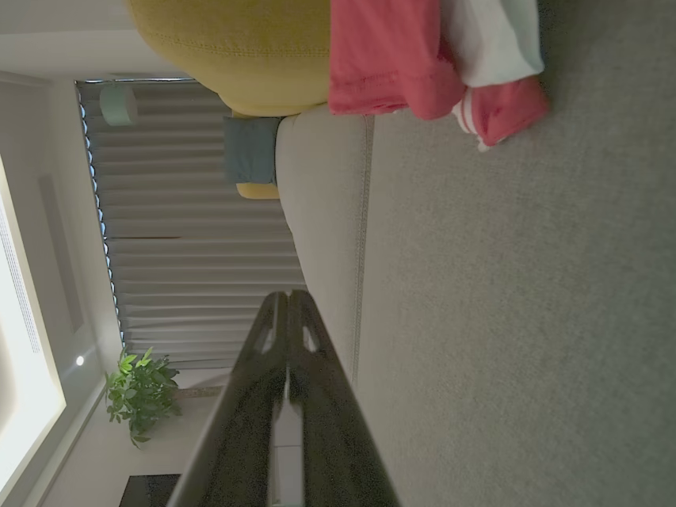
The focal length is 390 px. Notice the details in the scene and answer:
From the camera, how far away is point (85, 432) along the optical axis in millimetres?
3096

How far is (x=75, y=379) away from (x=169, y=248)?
1.503m

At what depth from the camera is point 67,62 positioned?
225.0 cm

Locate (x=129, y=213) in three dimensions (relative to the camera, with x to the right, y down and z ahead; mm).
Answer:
(-2003, -392, 3557)

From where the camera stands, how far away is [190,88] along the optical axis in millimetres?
3377

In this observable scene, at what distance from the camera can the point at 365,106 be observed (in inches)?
9.17

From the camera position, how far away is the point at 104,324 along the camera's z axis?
143.79 inches

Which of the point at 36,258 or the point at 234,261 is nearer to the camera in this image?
the point at 36,258

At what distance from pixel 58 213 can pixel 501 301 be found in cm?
392.7

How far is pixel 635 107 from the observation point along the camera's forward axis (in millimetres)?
131

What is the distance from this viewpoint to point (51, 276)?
3.030 m

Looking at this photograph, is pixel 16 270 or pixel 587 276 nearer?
pixel 587 276

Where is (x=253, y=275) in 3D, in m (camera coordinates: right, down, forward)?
(-0.882, 0.226, 3.985)

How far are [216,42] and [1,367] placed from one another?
2.807 meters

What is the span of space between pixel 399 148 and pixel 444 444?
21.1 centimetres

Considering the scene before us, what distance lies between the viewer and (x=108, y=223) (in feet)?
11.581

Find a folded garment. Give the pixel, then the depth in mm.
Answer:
[403,35], 181 mm

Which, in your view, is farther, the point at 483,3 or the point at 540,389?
the point at 540,389
